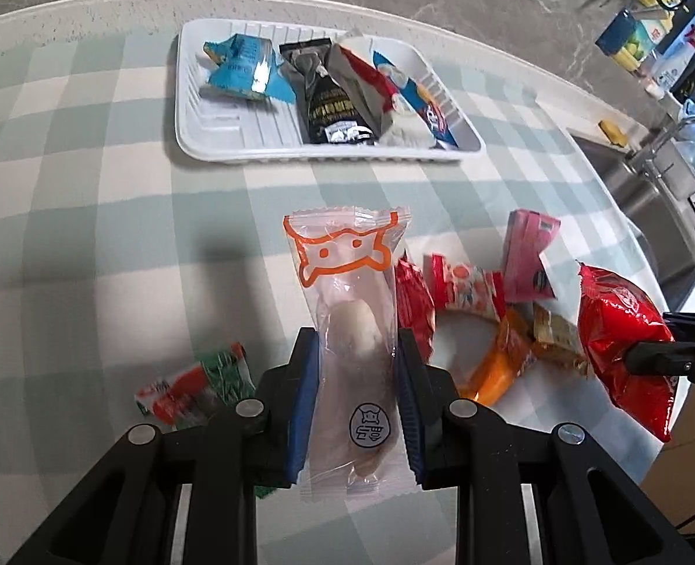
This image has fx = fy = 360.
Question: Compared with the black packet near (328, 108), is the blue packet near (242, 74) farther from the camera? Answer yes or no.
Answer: no

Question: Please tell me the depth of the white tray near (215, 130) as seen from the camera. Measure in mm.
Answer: 247

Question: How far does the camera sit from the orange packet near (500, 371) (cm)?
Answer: 21.0

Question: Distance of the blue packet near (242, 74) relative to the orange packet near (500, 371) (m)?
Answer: 0.276

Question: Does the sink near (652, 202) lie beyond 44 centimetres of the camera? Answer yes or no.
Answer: yes

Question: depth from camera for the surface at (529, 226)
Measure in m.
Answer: 0.302

